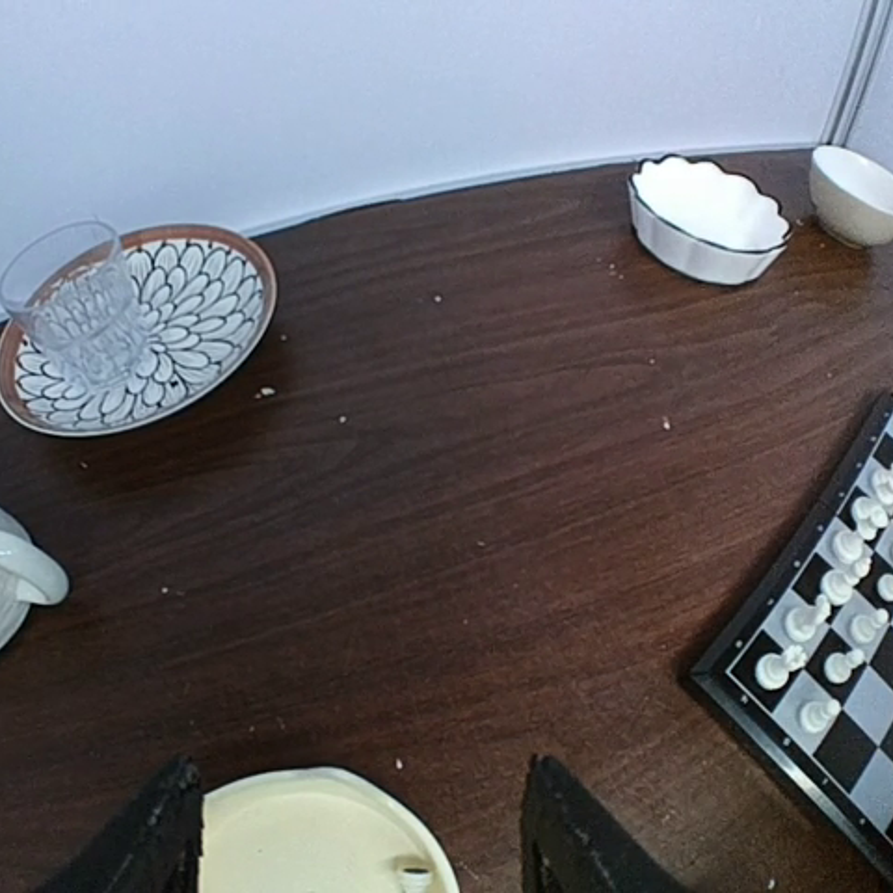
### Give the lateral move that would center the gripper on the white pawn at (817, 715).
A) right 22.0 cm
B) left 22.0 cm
A) right 22.0 cm

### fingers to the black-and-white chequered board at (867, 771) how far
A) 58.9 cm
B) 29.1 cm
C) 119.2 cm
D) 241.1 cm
B) 29.1 cm

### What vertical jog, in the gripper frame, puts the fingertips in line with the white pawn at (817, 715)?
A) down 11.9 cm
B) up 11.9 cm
A) down 11.9 cm

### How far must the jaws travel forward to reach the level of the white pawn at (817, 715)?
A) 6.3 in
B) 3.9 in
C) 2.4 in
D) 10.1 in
B) 3.9 in

